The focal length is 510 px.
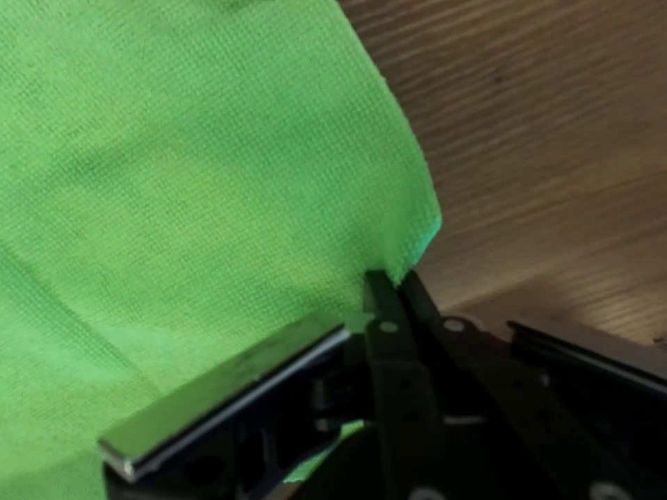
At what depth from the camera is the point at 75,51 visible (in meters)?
0.15

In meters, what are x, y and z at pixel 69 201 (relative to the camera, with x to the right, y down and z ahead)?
(-0.091, -0.017, 0.172)

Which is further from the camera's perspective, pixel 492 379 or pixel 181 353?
pixel 181 353

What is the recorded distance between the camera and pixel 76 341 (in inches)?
7.71

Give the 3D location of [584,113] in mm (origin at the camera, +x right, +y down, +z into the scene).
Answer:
(95, -52, 197)

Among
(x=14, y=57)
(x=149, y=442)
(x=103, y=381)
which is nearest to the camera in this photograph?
(x=149, y=442)

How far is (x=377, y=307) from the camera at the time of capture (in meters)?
0.14

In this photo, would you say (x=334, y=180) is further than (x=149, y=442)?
Yes

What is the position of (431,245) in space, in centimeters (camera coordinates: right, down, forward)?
(4.1, -0.2, 21.4)

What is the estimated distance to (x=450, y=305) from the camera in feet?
0.74

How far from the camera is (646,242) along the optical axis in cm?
22.2

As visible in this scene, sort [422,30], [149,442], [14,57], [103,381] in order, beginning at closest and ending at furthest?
1. [149,442]
2. [14,57]
3. [422,30]
4. [103,381]

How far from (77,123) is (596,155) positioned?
19.0 centimetres

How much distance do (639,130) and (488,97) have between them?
2.44 inches

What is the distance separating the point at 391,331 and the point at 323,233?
66 mm

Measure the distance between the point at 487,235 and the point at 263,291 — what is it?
0.10m

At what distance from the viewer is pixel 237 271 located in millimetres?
187

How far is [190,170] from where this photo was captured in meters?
0.17

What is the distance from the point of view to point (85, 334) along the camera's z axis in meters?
0.19

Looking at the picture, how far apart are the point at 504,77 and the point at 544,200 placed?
5.3cm

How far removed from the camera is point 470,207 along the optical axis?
209 mm

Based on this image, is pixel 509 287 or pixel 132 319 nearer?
pixel 132 319

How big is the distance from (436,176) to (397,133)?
0.04 meters
